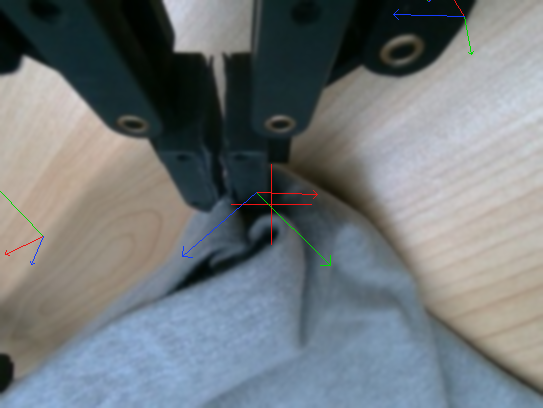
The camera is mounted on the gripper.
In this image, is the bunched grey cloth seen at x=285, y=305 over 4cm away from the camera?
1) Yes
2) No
1) Yes
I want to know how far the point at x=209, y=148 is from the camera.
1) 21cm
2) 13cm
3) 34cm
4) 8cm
4) 8cm
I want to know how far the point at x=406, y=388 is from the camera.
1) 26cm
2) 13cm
2) 13cm
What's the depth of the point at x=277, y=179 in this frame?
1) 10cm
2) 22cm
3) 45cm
1) 10cm
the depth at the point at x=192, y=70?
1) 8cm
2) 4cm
1) 8cm
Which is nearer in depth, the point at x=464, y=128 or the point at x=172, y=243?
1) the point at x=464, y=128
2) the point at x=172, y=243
1) the point at x=464, y=128
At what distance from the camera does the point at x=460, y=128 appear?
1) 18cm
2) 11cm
2) 11cm
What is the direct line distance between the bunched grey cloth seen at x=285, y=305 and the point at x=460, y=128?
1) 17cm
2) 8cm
2) 8cm
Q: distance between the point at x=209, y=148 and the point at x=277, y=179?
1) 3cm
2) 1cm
1) 3cm
